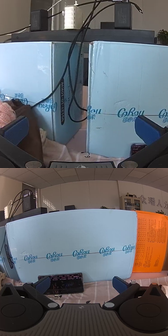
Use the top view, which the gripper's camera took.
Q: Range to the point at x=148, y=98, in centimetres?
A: It's about 31.0cm away.
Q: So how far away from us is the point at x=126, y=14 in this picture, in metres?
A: The point at x=126, y=14 sits about 0.343m away.
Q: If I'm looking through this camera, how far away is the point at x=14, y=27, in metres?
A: Approximately 2.736m.
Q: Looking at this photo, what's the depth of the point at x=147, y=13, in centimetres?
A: It's 355.1cm away.
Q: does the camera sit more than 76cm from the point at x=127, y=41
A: No.
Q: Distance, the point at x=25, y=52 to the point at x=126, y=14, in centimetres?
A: Roughly 24.7cm.
